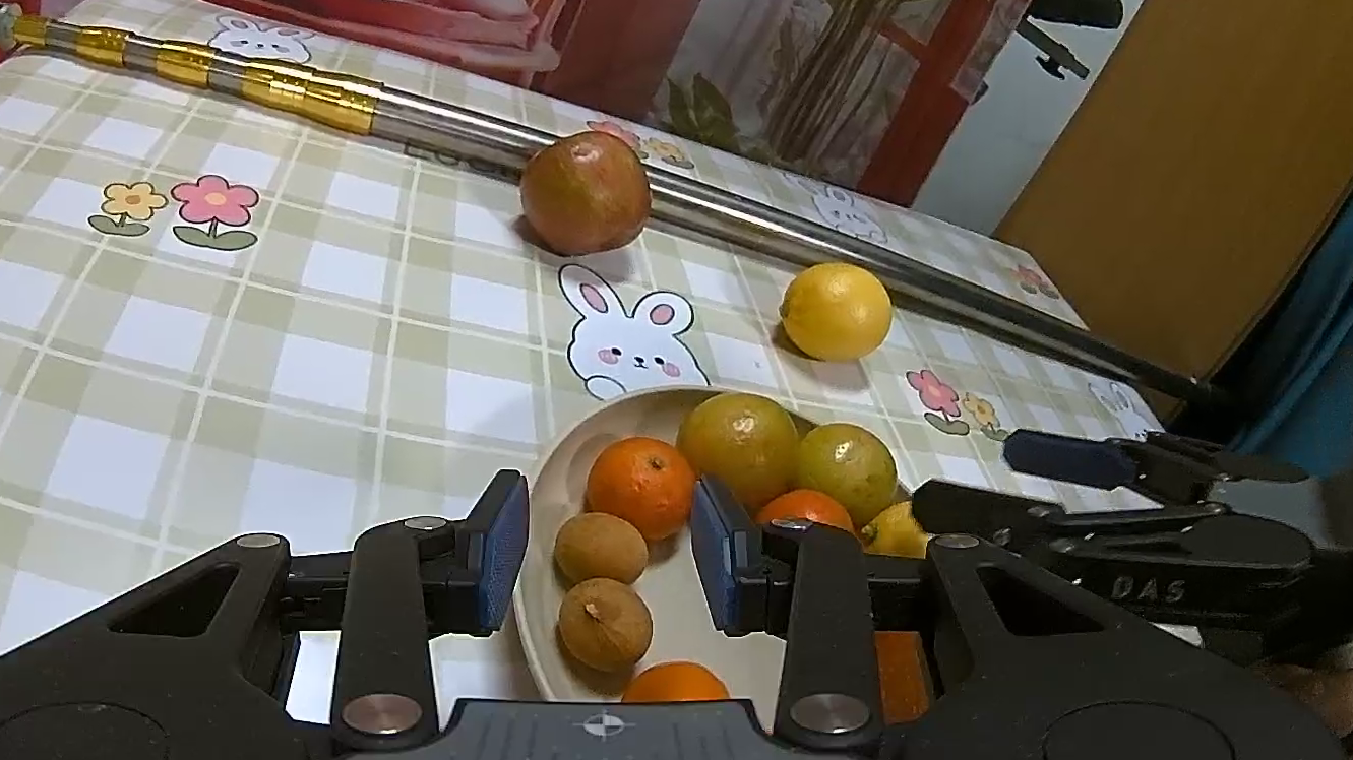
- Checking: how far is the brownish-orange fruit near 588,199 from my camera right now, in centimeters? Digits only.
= 36.2
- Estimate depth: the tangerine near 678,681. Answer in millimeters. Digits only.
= 190
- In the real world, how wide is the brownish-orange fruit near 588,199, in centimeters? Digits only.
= 6.4
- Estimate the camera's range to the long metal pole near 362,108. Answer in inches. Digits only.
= 15.5
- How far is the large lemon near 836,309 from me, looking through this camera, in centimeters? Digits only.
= 38.6
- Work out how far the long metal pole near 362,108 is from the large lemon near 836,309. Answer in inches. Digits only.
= 10.9
